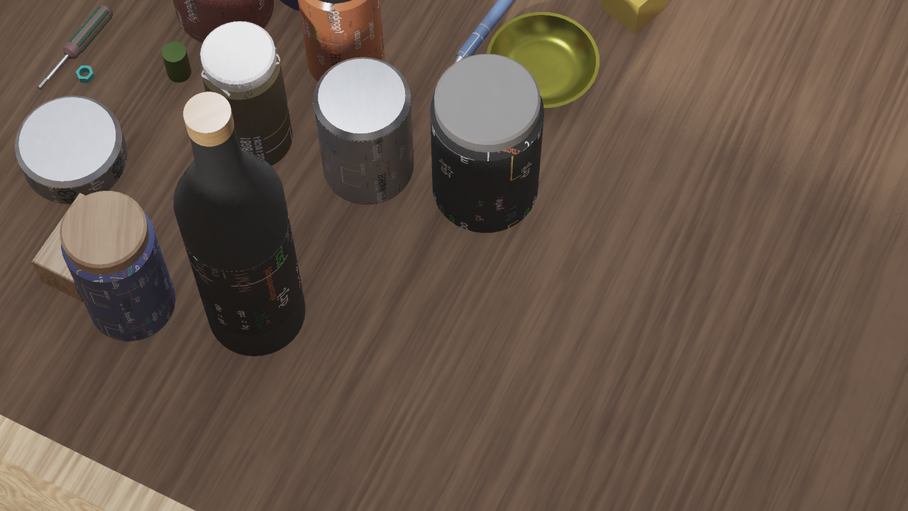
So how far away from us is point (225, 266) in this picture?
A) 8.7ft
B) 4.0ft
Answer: B) 4.0ft
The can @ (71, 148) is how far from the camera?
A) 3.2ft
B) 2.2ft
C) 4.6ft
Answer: C) 4.6ft
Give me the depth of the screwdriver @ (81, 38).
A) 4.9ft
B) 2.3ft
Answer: A) 4.9ft
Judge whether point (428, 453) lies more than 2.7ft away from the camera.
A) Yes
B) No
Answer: A) Yes
